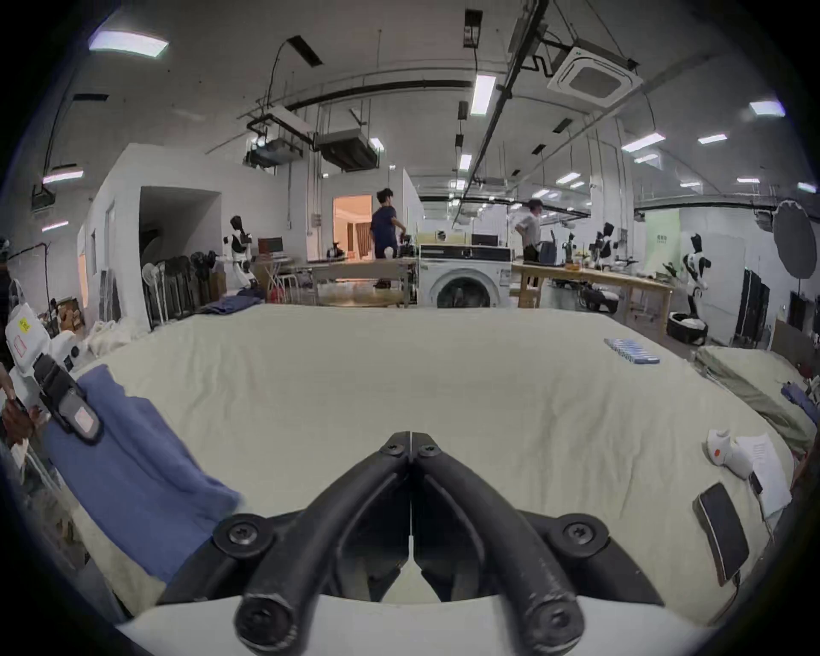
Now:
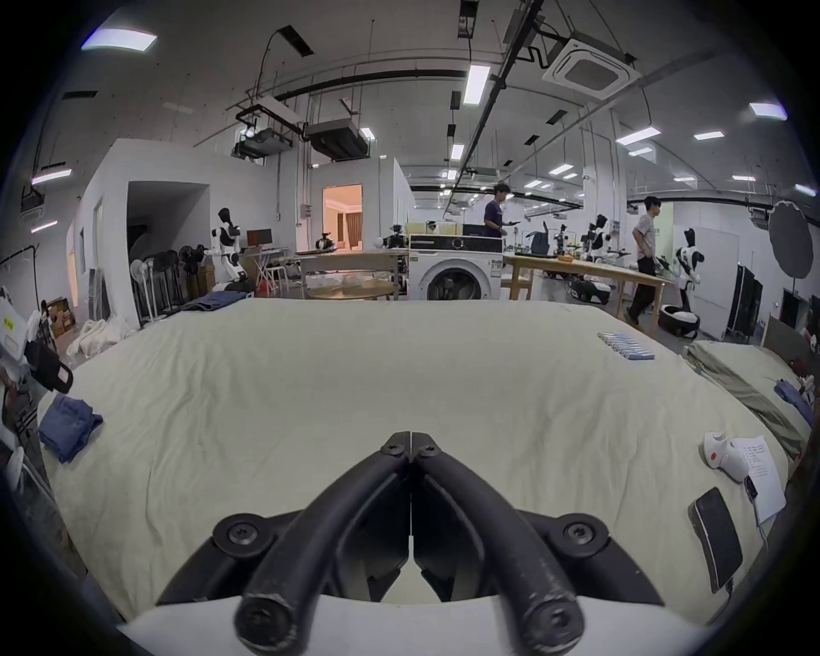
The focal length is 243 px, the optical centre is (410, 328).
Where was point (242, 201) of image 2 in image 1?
[253, 209]
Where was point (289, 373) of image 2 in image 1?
[303, 373]
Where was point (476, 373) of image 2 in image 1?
[485, 376]
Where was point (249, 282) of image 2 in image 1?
[260, 289]
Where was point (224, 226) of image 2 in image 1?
[236, 233]
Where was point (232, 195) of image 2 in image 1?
[243, 203]
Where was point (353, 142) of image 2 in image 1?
[362, 152]
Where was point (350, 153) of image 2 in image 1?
[360, 163]
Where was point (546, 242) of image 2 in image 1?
[553, 251]
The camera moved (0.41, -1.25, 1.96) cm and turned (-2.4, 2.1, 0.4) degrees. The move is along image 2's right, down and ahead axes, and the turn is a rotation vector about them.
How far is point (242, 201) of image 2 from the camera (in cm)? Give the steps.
Same point in image 1: (253, 209)
Lens distortion: too large to triangulate
Estimated depth: about 407.6 cm
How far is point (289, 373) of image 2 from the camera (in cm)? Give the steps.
Same point in image 1: (303, 373)
Lens distortion: too large to triangulate
Estimated depth: about 45.1 cm
